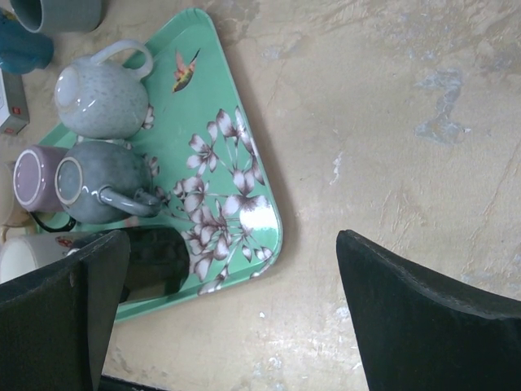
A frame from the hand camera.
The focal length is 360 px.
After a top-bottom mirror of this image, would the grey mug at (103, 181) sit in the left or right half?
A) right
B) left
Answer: B) left
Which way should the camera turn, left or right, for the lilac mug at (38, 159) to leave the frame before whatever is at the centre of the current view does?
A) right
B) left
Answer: A) right
